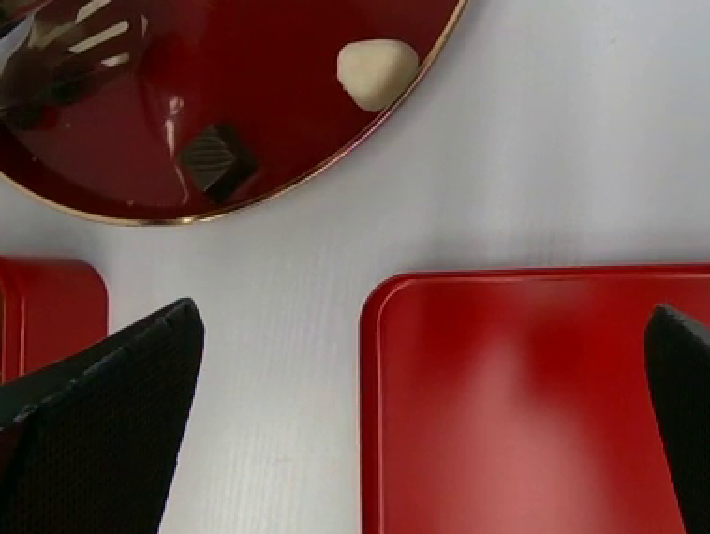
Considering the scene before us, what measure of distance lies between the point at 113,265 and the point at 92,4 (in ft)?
0.387

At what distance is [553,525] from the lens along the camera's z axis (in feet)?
0.940

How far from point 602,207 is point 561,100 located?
0.156ft

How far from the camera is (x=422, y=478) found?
0.304 metres

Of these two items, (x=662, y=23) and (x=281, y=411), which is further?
(x=281, y=411)

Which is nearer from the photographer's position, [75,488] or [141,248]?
[75,488]

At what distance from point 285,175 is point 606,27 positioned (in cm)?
15.0

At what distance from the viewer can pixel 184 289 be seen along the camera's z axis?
347 mm

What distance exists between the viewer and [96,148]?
0.361 meters

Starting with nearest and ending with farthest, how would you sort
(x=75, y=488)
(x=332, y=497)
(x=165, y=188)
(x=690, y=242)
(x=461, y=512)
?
1. (x=75, y=488)
2. (x=690, y=242)
3. (x=461, y=512)
4. (x=332, y=497)
5. (x=165, y=188)

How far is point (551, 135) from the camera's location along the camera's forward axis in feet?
0.963

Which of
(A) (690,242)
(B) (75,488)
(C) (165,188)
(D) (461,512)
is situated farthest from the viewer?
(C) (165,188)

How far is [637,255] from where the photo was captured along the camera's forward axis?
28.1 centimetres

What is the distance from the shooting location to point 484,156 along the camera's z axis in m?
0.303

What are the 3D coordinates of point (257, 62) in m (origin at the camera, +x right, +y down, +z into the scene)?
(-0.044, -0.093, 0.335)

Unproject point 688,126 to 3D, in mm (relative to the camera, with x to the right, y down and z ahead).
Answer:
(132, -56, 276)

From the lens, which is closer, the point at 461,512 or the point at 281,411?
the point at 461,512

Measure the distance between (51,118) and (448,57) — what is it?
19.8 cm

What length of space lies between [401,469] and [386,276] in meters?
0.080

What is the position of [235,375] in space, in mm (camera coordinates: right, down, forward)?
(-53, 48, 336)

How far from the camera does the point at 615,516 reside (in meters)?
0.279

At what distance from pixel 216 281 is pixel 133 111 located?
3.60 inches

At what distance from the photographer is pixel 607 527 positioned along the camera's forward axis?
28.0cm
